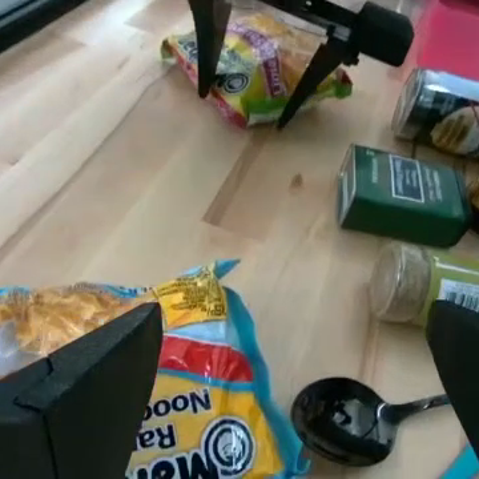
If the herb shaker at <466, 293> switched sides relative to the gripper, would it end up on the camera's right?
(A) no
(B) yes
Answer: A
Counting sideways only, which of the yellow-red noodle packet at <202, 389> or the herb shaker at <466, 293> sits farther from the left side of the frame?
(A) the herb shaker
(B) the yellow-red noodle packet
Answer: A
